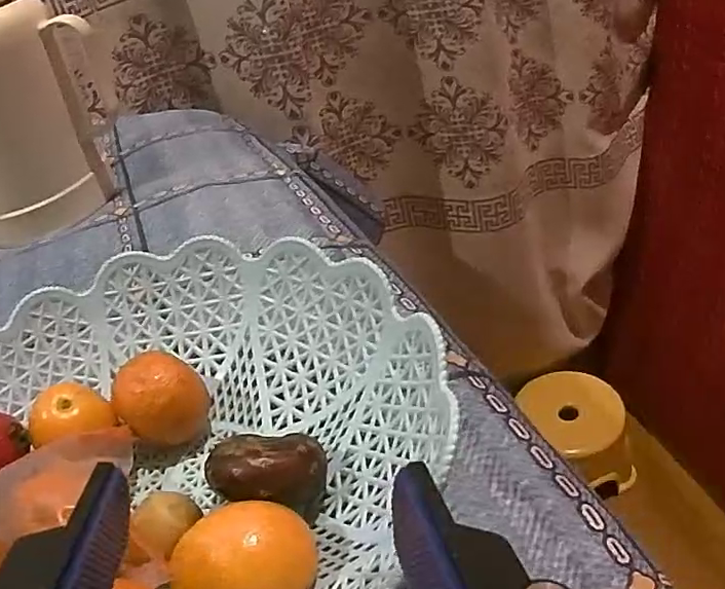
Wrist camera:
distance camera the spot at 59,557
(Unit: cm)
8.4 cm

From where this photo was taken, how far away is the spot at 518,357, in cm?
104.2 cm

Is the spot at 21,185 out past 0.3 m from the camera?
Yes

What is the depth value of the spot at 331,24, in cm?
72.3 cm

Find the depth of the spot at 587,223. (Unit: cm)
95.8 cm

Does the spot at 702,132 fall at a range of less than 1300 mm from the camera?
Yes

